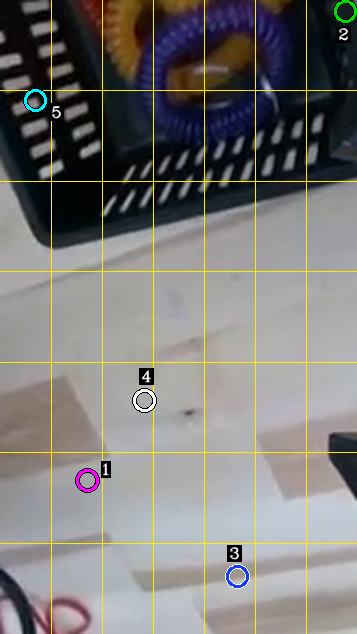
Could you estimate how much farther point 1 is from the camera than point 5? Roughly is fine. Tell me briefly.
It's 12 centimeters farther away.
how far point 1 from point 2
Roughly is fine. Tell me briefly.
approx 25 centimeters
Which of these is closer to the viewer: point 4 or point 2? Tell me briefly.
Point 2, by the look of it.
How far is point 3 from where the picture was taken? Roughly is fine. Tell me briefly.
Point 3 sits about 35 centimeters away.
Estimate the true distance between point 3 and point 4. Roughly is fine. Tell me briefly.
roughly 11 centimeters
